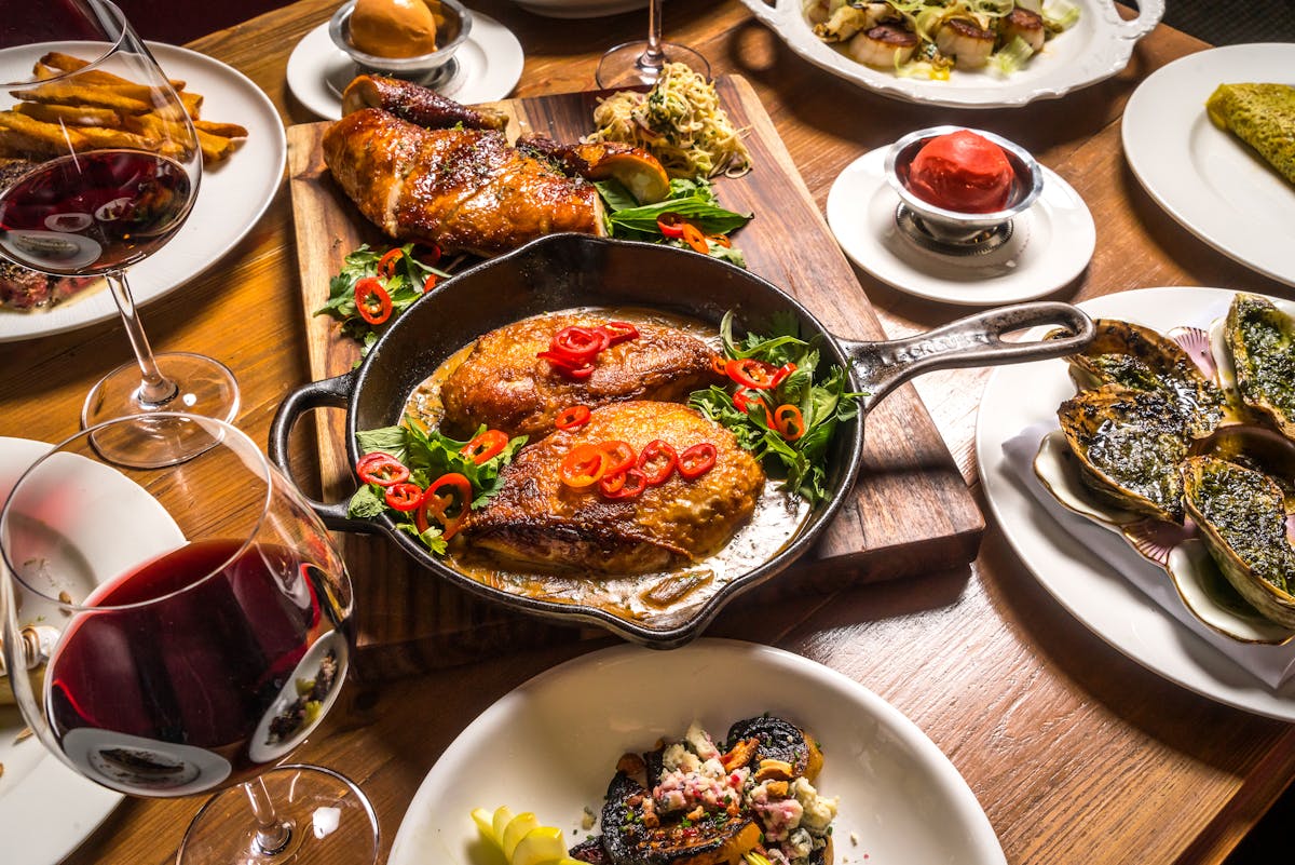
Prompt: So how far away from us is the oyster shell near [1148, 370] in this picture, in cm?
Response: That's 75.2 cm.

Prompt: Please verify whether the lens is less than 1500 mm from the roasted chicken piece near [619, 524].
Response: Yep.

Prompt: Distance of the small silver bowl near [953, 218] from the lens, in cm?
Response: Maybe 86.8 cm.

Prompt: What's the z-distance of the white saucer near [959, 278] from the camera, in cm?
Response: Somewhere near 88.5 cm.

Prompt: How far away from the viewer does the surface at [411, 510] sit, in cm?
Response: I'd say 69.4 cm.

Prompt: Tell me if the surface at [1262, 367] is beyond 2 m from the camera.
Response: Nope.

